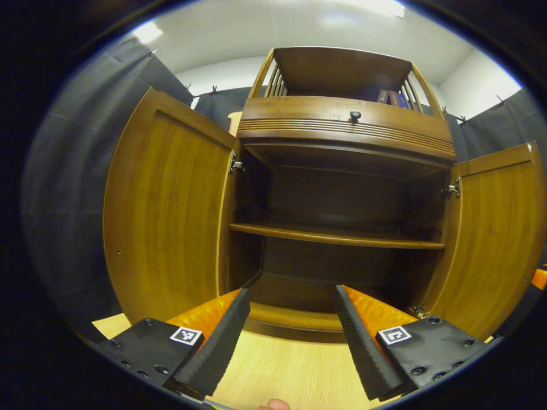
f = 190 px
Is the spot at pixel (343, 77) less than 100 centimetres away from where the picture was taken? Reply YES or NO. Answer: YES
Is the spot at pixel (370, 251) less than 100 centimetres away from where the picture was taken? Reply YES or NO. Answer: YES
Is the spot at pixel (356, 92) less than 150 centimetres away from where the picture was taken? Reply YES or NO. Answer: YES
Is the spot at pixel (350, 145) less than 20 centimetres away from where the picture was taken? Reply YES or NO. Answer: NO
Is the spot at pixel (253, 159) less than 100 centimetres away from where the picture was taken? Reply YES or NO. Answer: YES
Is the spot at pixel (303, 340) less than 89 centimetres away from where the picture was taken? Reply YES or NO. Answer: YES
